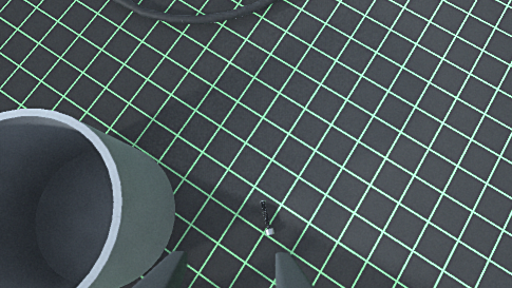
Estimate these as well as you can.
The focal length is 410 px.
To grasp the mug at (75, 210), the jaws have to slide left.
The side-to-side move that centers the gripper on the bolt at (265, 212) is ten millimetres right.
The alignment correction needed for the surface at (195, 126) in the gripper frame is thirty millimetres left and seventeen millimetres up.
